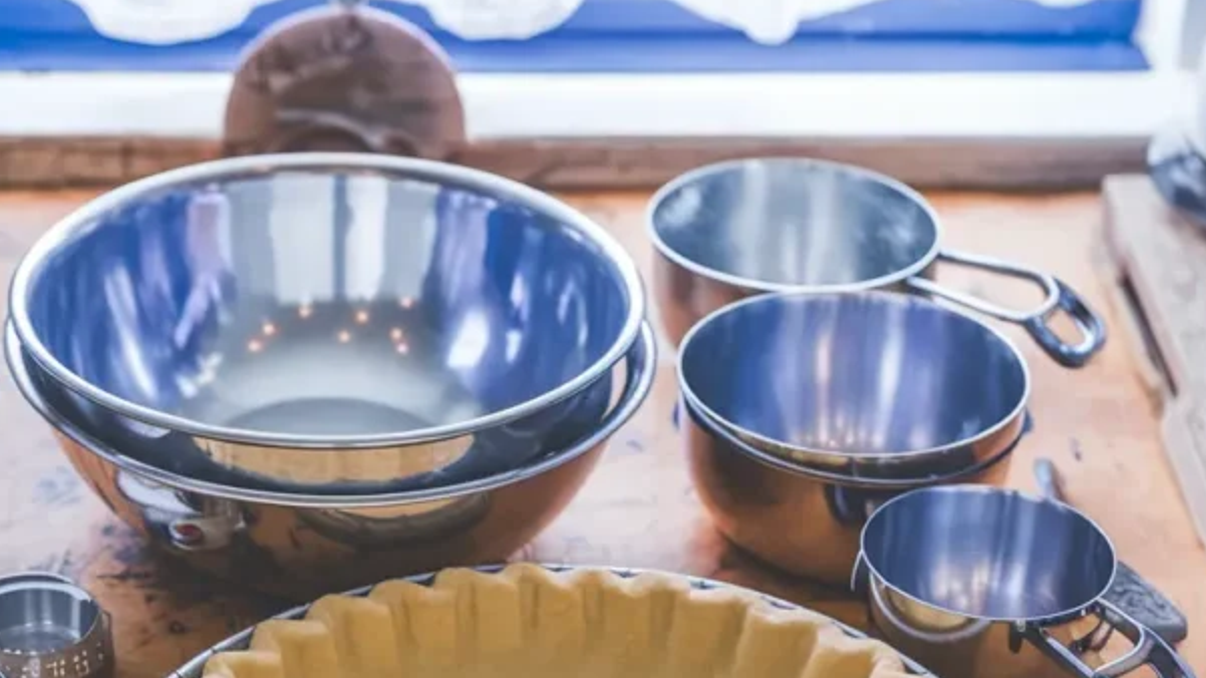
Checking: how far is the large mixing bowl near (330, 522) from my camera right now?
1. 184.7cm 2. 47.1cm 3. 93.3cm
3.
